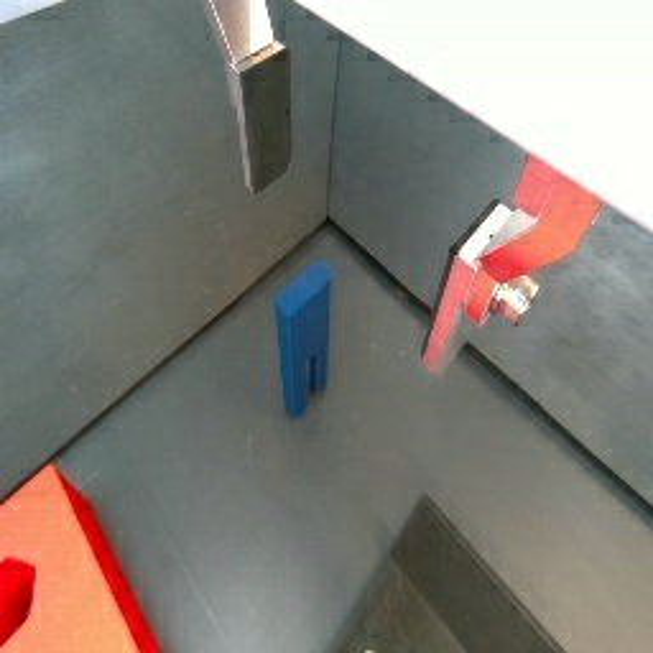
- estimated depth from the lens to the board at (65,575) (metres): 0.216
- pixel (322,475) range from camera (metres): 0.295
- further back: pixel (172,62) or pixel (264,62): pixel (172,62)
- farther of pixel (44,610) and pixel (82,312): pixel (82,312)
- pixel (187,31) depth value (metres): 0.329
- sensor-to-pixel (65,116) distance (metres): 0.289
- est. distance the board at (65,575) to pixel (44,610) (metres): 0.014
